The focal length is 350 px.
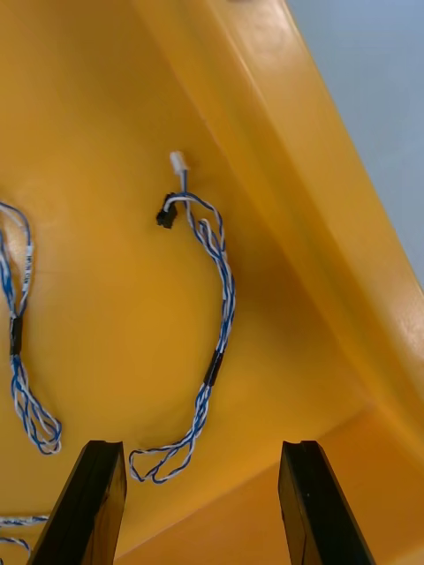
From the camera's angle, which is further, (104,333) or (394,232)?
(104,333)

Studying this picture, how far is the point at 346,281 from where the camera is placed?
111mm

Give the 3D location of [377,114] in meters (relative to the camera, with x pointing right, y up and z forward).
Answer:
(0.077, 0.074, 0.153)

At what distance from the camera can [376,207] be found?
9.6 centimetres

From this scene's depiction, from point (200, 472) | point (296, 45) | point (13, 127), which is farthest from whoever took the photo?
point (200, 472)

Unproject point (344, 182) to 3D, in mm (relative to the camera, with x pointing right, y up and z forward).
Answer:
(38, 27, 93)

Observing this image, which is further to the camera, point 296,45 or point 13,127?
point 13,127

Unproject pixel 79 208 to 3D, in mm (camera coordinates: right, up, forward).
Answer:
(-54, 31, 149)

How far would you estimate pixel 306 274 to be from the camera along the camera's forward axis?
0.550ft

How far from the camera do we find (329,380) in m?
0.186

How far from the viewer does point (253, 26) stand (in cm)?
8.1

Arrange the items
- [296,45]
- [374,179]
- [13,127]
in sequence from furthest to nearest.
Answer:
[374,179] → [13,127] → [296,45]

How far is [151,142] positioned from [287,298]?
9.5 centimetres

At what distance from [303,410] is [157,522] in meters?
0.109

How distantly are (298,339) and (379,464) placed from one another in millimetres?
72

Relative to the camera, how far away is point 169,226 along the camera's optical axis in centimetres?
14.8

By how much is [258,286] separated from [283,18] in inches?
4.23

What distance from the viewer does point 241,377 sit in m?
0.180

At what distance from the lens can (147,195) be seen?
15.0cm

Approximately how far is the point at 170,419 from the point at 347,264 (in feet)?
0.419

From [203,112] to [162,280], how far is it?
7.4 centimetres

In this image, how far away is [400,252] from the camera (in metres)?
0.100

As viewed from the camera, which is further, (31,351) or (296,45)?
(31,351)
